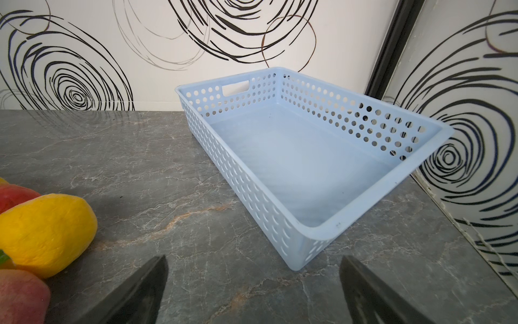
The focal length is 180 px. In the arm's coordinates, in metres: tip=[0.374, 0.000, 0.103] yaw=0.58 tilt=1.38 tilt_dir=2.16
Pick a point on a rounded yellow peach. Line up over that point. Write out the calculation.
Rounded yellow peach: pixel (47, 233)
Where the gripper would land: (257, 321)
Error right in the picture ≈ -0.173 m
Error up in the picture ≈ 0.039 m
Picture right, in the arm's axes = (cos(yaw), sin(yaw)) = (cos(0.58), sin(0.58)) = (0.836, 0.548)
Picture up, in the arm's axes = (-sin(yaw), cos(yaw)) = (-0.548, 0.836)
Move = error right × picture right + error up × picture up = -0.173 × (0.836, 0.548) + 0.039 × (-0.548, 0.836) = (-0.166, -0.062) m
New position = tip + move = (0.374, 0.000) + (-0.166, -0.062) = (0.208, -0.062) m
Distance to move = √((-0.166)² + (-0.062)²) = 0.177 m
Lined up already (within 0.02 m)? 0.177 ≥ 0.02, so no
